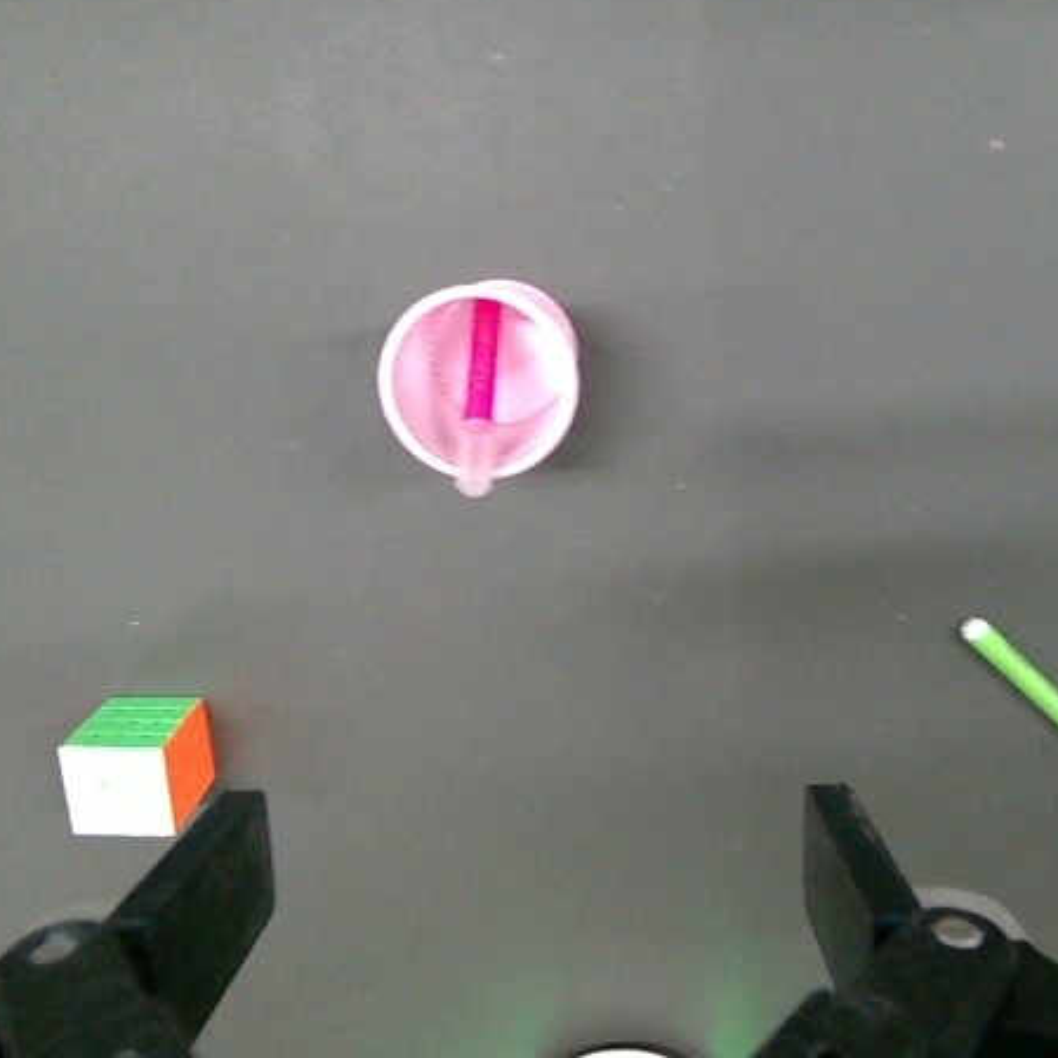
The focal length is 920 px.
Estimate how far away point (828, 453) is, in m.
0.525
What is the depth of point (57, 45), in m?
0.466
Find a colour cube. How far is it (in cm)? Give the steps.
Pixel: (140, 764)
Edge pixels: (60, 766), (217, 766)
Span in the image = 217 - 60 = 157 px
Actual span ~ 9.0 cm
Distance from the camera = focal length * actual span / span in the image = 920 * 9.0 / 157 = 52.7 cm
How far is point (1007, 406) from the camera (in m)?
0.515
